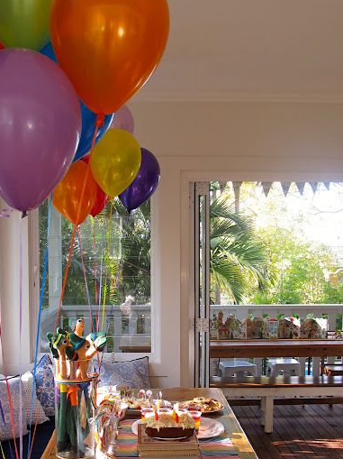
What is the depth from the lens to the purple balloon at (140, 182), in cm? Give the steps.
Edge pixels: (154, 155), (127, 212)
Real span across the view ≈ 29.6 cm
Span in pixels = √((154 - 127)² + (212 - 155)²) = 63 px
Focal length ≈ 600 px
Distance = focal length × real span / span in pixels = 600 × 29.6 / 63 = 281.9 cm
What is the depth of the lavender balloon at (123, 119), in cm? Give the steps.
Edge pixels: (126, 105), (126, 130)
Real span across the view ≈ 11.1 cm
Span in pixels = 130 - 105 = 25 px
Distance = focal length × real span / span in pixels = 600 × 11.1 / 25 = 266.4 cm
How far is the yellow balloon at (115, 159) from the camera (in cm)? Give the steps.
Edge pixels: (111, 128), (111, 199)
Real span across the view ≈ 26.1 cm
Span in pixels = 199 - 128 = 71 px
Distance = focal length × real span / span in pixels = 600 × 26.1 / 71 = 220.6 cm
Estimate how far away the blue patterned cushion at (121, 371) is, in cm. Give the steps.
Edge pixels: (99, 373), (148, 373)
Real span across the view ≈ 31.9 cm
Span in pixels = 148 - 99 = 49 px
Distance = focal length × real span / span in pixels = 600 × 31.9 / 49 = 390.6 cm
